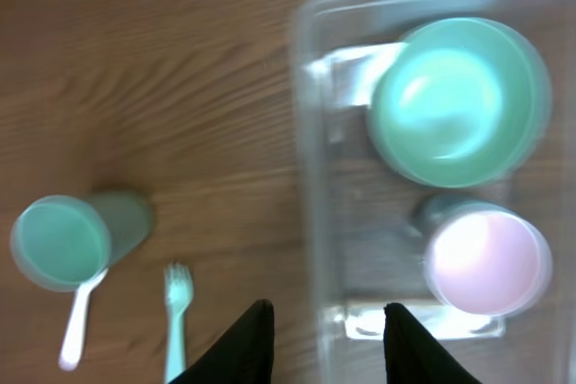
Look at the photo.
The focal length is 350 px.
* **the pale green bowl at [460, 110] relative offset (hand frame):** Right: 10.8 centimetres / up: 0.7 centimetres / forward: 22.2 centimetres.
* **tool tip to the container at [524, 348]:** 34.7 centimetres.
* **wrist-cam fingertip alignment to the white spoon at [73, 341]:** Left: 29.5 centimetres / down: 25.2 centimetres.
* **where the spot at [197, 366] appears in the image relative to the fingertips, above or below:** Below.
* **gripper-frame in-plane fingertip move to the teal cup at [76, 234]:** Left: 23.8 centimetres / down: 10.3 centimetres.
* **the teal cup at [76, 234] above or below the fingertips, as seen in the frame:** Above.
